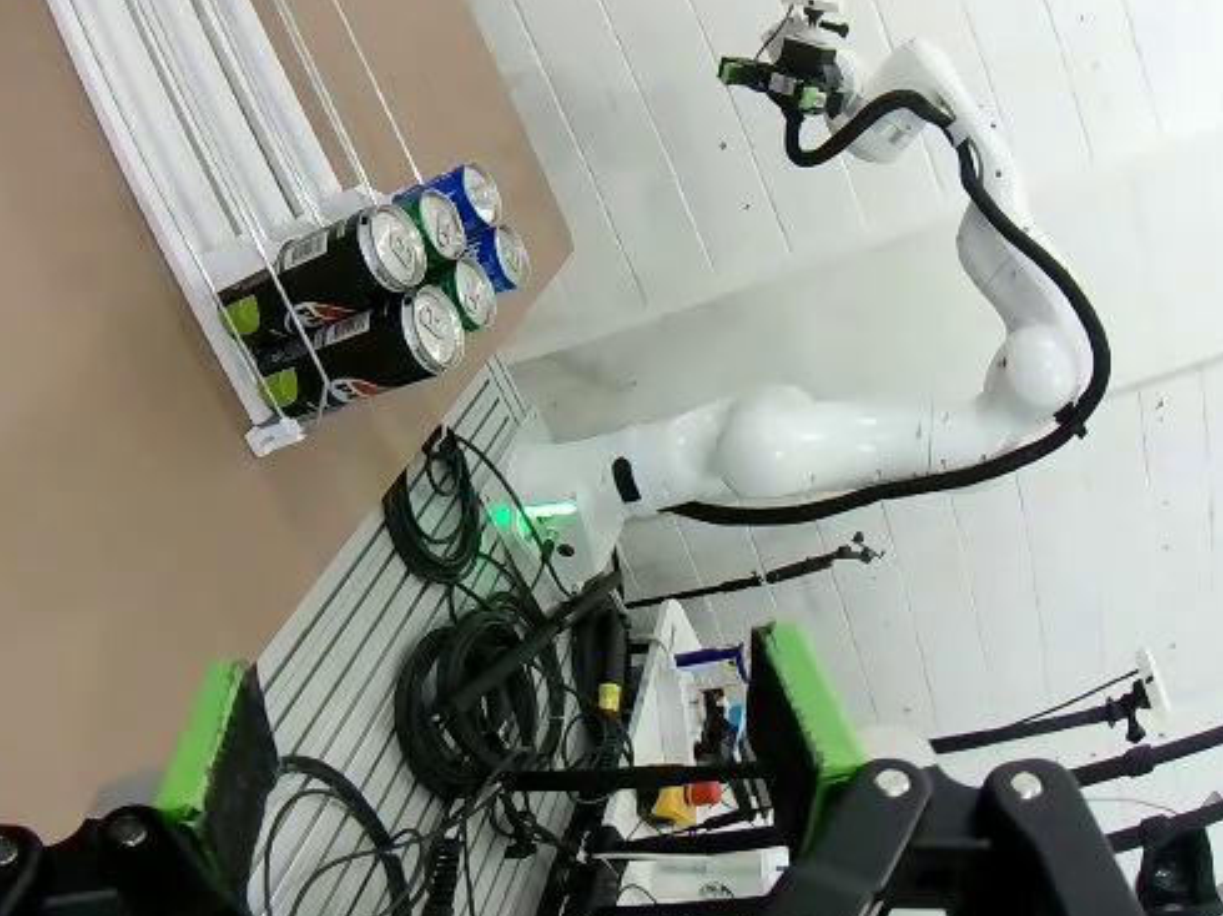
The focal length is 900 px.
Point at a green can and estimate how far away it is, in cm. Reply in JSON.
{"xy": [467, 283], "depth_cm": 61.1}
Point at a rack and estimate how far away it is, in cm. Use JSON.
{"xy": [233, 173], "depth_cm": 62.3}
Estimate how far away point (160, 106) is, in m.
0.569
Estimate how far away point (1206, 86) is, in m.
1.572
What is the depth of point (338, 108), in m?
0.780
